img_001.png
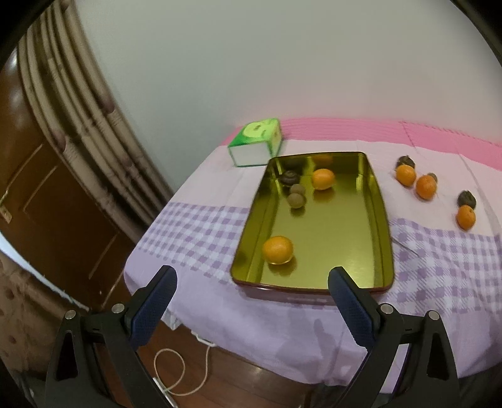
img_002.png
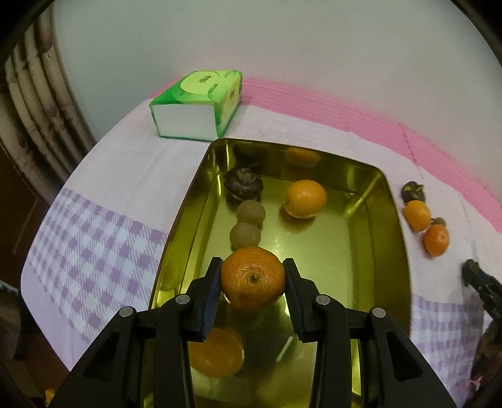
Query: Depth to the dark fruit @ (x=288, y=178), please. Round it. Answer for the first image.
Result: 32 cm
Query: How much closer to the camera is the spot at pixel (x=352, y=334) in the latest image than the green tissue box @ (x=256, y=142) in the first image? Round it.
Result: 32 cm
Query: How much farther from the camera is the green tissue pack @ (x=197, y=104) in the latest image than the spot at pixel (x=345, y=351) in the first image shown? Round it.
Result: 5 cm
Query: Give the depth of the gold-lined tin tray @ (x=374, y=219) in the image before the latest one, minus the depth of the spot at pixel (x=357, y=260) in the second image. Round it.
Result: 8 cm
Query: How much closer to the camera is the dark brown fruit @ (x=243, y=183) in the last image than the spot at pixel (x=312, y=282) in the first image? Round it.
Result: 4 cm
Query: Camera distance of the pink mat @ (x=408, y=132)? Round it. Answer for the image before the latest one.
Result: 35 cm
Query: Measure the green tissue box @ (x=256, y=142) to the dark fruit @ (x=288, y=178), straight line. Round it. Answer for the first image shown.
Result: 12 cm
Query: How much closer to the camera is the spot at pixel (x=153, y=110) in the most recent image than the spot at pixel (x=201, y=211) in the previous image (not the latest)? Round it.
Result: 17 cm
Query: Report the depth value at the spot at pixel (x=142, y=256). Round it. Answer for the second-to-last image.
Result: 34 cm
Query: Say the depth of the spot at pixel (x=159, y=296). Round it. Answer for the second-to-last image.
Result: 8 cm
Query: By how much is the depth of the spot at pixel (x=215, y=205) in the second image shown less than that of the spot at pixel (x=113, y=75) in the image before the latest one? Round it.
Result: 42 cm
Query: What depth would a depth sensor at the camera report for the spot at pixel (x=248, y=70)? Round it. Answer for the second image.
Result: 35 cm
